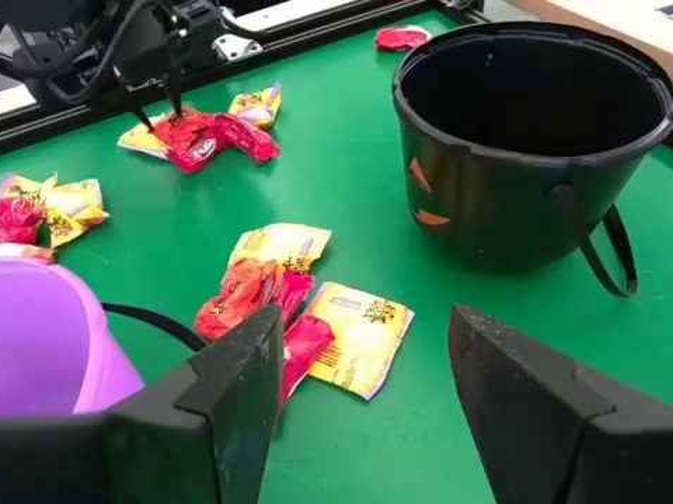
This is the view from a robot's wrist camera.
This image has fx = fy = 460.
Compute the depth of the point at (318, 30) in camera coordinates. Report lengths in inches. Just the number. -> 25.7
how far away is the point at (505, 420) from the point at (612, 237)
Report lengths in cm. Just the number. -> 36.0
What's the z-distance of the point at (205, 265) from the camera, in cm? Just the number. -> 40.6
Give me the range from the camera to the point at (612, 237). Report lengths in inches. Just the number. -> 14.9
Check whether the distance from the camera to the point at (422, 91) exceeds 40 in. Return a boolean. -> False
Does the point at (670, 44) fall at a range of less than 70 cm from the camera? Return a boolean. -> True
